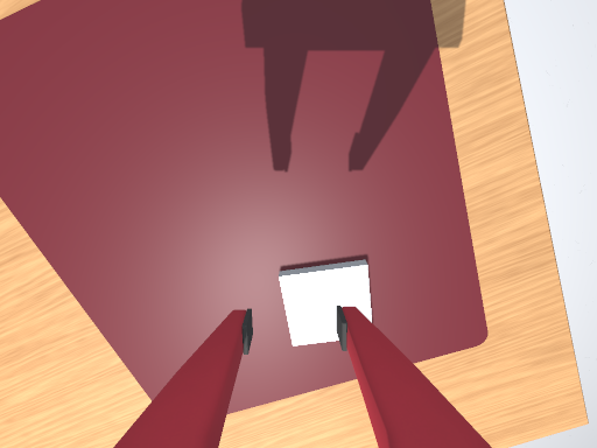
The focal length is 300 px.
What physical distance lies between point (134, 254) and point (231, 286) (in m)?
0.09

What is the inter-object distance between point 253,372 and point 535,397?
0.985 feet

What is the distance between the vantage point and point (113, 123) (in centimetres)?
21.8

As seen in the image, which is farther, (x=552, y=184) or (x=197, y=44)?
(x=552, y=184)

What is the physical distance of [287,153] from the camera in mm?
226

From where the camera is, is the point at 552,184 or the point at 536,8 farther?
the point at 552,184

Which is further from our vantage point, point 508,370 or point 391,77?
point 508,370

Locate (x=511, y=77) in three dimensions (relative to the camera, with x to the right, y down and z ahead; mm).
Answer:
(149, -102, 209)

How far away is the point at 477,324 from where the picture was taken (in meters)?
0.28

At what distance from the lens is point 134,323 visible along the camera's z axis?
281 mm

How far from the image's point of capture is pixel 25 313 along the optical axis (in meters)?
0.28

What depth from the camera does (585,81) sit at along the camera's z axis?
2.619 ft

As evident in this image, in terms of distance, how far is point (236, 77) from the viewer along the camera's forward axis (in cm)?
20.8

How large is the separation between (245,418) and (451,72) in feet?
1.24

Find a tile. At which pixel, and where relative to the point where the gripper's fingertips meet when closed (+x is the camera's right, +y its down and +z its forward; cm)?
(321, 299), offset (2.2, 1.6, 10.5)

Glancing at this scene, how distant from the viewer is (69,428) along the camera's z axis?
33.1 centimetres

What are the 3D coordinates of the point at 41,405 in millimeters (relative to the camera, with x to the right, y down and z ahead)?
(-274, 193, 318)

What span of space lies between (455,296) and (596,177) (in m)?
0.99
